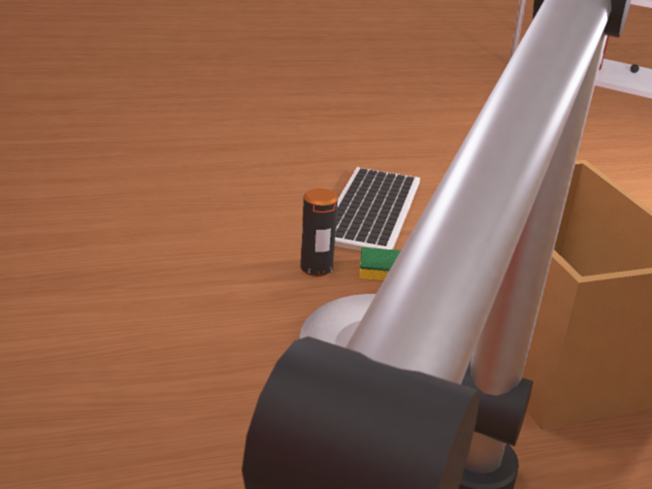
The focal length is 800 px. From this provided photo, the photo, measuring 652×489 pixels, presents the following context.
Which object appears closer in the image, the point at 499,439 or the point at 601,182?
the point at 499,439

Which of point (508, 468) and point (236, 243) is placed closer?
point (508, 468)

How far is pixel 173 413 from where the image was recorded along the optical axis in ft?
3.214

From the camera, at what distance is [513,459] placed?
0.892 metres

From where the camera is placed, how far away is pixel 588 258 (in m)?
1.174

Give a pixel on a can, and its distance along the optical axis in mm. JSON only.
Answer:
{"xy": [318, 231], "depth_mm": 1219}

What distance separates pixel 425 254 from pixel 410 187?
1.152m

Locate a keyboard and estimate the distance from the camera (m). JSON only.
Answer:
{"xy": [374, 209], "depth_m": 1.438}

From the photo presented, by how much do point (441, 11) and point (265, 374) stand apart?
2.087 m

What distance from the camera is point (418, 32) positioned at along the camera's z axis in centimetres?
255.1

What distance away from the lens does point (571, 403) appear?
97.7 centimetres

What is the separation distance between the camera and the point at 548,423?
3.228ft

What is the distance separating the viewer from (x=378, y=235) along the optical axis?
1.356 metres

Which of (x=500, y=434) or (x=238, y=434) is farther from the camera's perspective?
(x=238, y=434)

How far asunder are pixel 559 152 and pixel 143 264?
2.443 feet

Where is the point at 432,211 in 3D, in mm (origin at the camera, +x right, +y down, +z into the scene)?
(57, -18, 424)

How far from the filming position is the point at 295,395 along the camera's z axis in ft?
1.031

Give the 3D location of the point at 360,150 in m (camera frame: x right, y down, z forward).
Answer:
(0.074, -0.201, 1.704)

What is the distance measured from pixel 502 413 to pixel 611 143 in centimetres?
119.7
